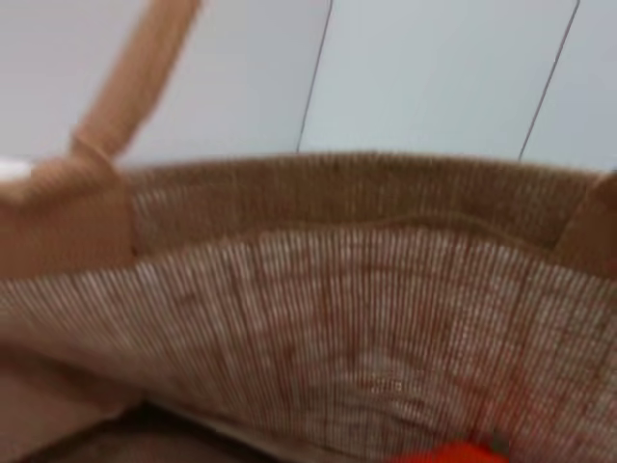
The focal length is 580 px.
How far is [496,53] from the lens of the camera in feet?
2.269

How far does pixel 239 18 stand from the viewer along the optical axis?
2.445 feet

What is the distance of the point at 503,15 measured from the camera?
679 millimetres

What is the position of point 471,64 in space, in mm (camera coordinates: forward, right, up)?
(708, 189, 203)

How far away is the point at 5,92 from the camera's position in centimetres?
61.1

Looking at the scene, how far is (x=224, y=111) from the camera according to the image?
79.2cm

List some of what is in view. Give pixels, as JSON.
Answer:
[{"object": "orange", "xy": [448, 452]}]

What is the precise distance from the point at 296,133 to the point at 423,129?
0.207 meters

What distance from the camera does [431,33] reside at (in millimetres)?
722

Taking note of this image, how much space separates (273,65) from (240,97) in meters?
0.064

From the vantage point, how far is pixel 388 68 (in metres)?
0.757

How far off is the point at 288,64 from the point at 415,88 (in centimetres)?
18.4

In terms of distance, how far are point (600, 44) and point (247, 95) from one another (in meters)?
0.434

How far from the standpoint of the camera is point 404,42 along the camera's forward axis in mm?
740

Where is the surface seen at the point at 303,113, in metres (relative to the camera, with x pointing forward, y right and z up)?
(0.865, -0.018, 0.177)
